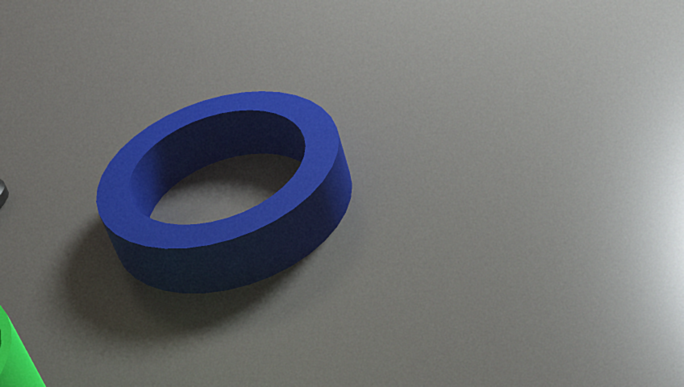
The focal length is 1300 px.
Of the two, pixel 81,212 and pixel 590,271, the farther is pixel 81,212.
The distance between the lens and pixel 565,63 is fifty-eight centimetres.
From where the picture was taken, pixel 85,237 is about fifty-six centimetres away.
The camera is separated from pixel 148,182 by fifty-six centimetres.
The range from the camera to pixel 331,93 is sixty-one centimetres.
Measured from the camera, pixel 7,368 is thirty-five centimetres away.
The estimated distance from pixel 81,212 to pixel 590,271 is twenty-three centimetres.
